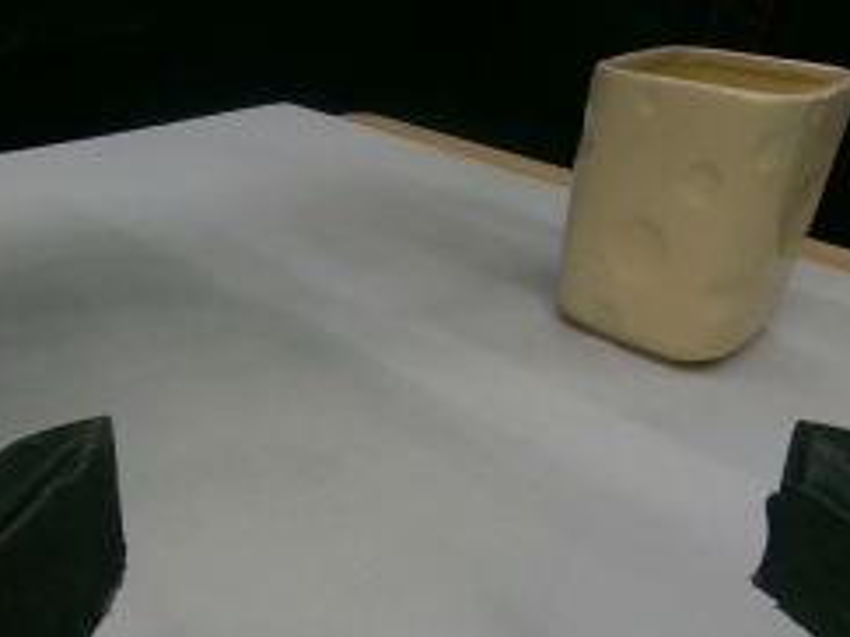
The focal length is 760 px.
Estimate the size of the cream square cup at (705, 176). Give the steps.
Physical size ≈ 13.8 cm
Opposite edges: (671, 359), (729, 53)
Size in pixels = √((729 − 671)² + (359 − 53)²) = 311 px
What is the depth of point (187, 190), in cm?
49.5
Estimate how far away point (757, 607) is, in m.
0.213
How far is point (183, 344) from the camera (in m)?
0.329
